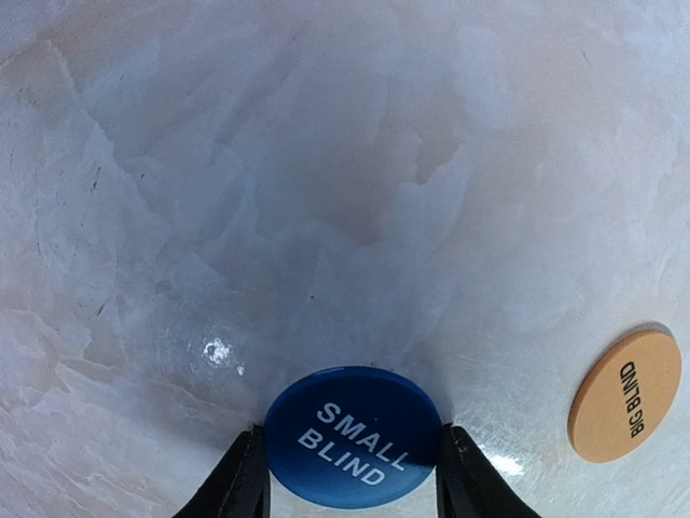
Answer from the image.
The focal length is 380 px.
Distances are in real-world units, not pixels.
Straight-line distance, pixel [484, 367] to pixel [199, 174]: 0.085 meters.
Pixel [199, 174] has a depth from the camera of 0.082 meters.
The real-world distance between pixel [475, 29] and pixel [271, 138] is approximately 0.055 meters.
